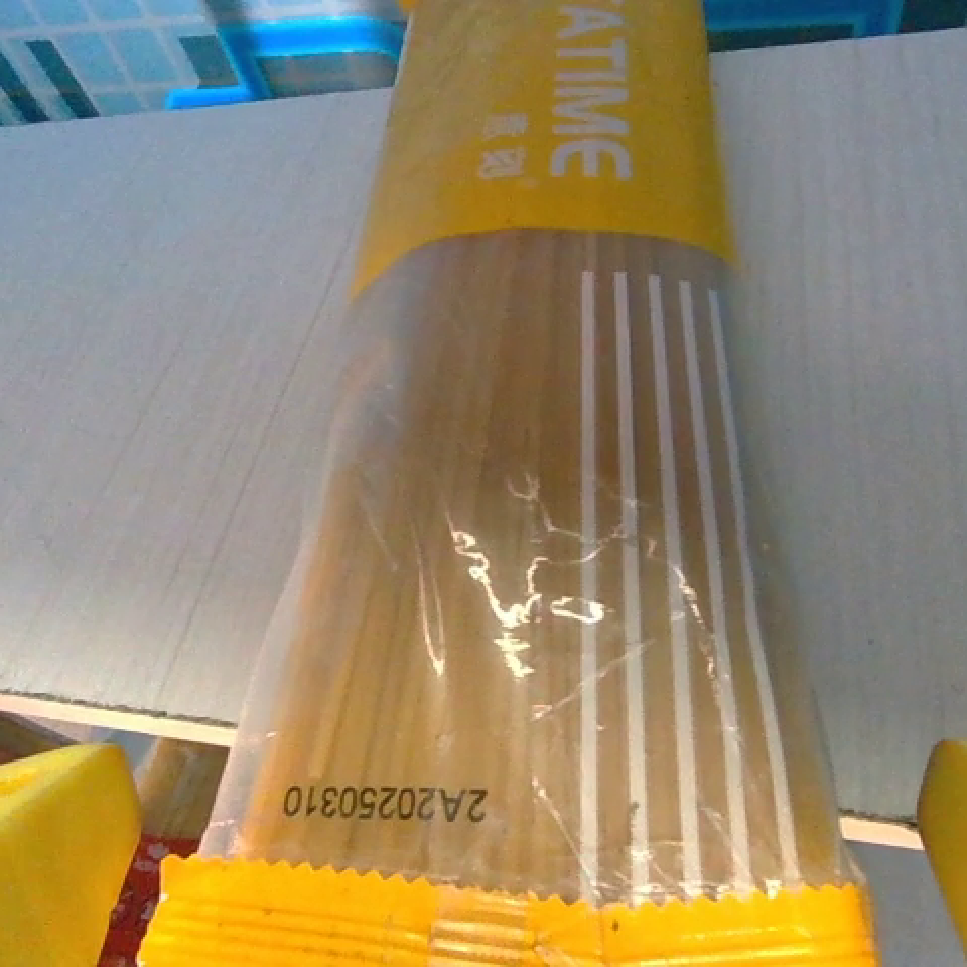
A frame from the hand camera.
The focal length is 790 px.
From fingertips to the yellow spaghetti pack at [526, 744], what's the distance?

0.006 m, roughly.

